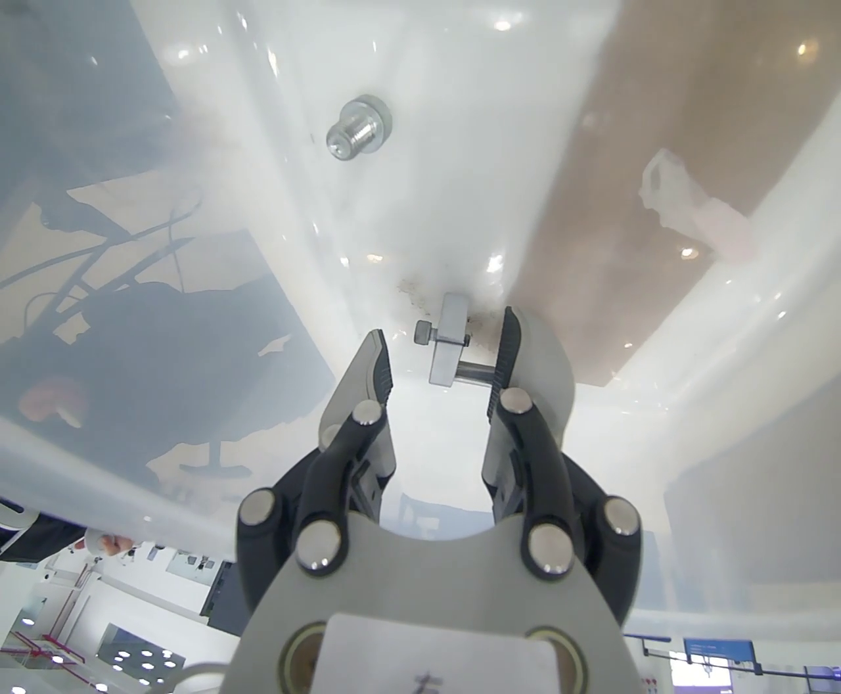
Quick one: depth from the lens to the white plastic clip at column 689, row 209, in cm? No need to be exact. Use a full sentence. The distance from the camera to the white plastic clip at column 689, row 209 is 9 centimeters.
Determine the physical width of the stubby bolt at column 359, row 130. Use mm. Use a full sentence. Measured across, the stubby bolt at column 359, row 130 comes to 13 millimeters.
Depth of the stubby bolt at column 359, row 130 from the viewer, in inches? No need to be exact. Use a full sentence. The camera sees the stubby bolt at column 359, row 130 at a depth of 3 inches.
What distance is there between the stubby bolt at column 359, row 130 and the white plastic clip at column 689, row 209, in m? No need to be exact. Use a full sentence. From the stubby bolt at column 359, row 130 to the white plastic clip at column 689, row 209 it is 0.10 meters.
